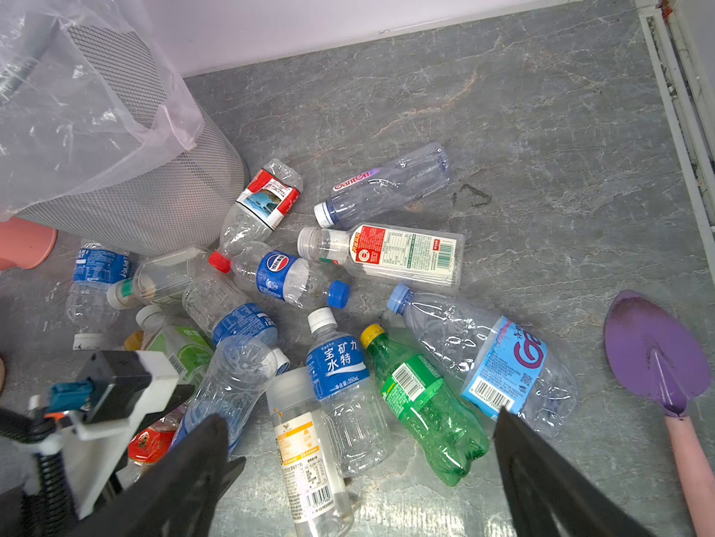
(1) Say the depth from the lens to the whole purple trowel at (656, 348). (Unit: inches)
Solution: 11.3 inches.
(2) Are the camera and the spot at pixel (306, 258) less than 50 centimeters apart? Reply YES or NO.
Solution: YES.
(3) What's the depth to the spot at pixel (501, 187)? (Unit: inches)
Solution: 15.3 inches.
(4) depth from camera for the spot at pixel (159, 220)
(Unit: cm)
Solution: 38.7 centimeters.
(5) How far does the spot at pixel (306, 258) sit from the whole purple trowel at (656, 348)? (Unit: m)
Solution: 0.378 meters.
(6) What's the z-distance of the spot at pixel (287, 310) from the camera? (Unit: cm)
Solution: 42.5 centimeters.
